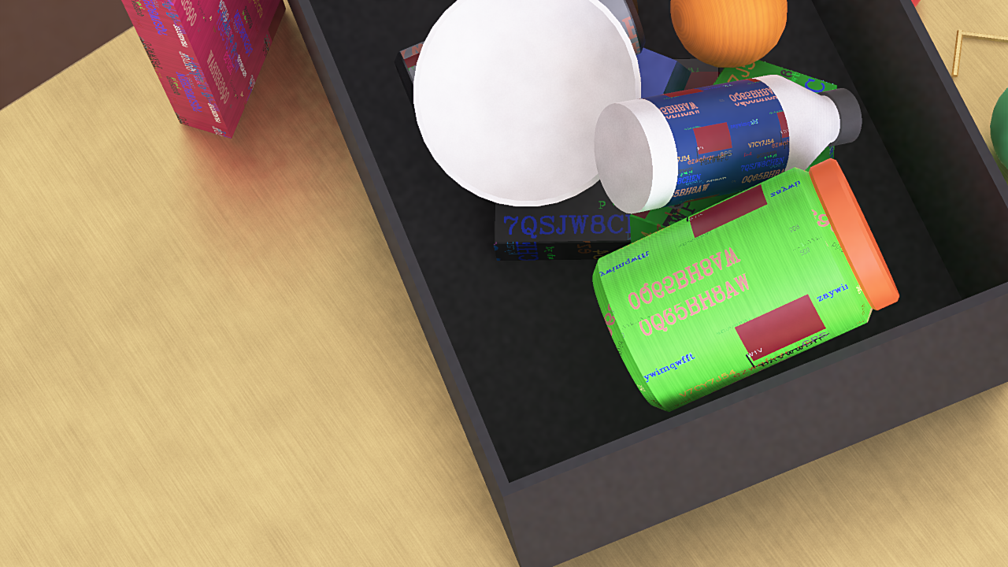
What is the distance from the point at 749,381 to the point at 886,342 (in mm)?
182

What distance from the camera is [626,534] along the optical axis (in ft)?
4.446

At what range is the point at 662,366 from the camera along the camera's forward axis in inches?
47.47

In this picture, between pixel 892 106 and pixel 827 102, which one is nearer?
pixel 827 102

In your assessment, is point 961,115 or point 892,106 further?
point 892,106

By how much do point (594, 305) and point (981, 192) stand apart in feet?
0.820

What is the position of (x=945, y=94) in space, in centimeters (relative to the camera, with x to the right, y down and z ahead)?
(23.1, -9.9, 126.2)

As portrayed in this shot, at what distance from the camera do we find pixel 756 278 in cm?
119.1

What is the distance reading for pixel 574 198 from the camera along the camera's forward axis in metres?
1.401

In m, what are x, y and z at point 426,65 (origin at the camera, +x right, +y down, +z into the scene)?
(-0.042, -0.118, 1.309)

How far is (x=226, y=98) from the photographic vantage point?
143.1cm

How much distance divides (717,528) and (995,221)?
23.9 centimetres

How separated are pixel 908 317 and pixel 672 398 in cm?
22.7

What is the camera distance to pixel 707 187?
4.094 ft

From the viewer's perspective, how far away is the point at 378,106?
1.462 m

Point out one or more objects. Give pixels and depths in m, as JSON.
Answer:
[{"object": "bowl", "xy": [521, 94], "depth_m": 1.322}, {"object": "bottle", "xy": [716, 139], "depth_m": 1.239}]

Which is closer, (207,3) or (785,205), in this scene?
(785,205)

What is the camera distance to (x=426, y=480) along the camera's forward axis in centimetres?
138.0
